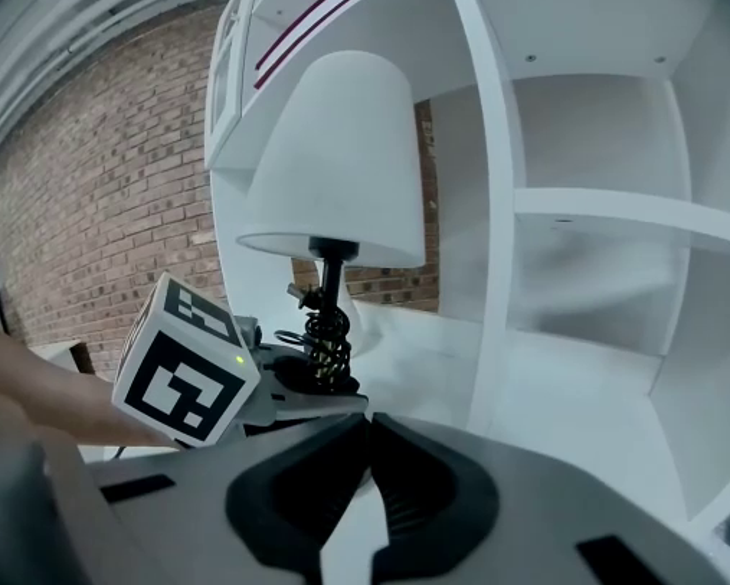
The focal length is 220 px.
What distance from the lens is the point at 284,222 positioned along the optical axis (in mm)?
120

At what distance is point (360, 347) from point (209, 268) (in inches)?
30.00

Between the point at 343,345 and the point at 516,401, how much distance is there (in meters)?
0.25

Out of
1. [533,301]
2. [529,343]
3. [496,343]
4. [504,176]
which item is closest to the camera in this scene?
[504,176]

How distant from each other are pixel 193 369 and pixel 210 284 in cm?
92.4

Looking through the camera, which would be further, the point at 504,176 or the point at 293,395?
the point at 293,395

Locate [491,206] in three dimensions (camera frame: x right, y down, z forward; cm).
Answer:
(7.9, -5.5, 12.2)

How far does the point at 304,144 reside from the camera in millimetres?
125

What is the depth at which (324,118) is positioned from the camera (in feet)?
0.41

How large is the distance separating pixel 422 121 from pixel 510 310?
1.05 metres

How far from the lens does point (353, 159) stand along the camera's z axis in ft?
0.43

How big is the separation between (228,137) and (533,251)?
79.3cm

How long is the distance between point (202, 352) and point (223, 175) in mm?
691

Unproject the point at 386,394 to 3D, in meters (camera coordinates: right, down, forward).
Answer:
(0.033, 0.154, 0.308)

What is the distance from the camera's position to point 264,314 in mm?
695

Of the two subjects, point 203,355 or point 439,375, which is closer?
point 203,355

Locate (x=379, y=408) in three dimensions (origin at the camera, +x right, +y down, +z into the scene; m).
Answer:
(0.020, 0.162, 0.279)

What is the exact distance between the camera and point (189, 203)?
73.1cm

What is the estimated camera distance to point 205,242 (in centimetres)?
77.6

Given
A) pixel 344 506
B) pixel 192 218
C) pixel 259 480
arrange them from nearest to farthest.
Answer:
pixel 259 480
pixel 344 506
pixel 192 218

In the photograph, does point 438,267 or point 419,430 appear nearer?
point 419,430

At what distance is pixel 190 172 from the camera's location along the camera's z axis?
0.70 meters

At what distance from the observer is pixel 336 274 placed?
18.5 cm
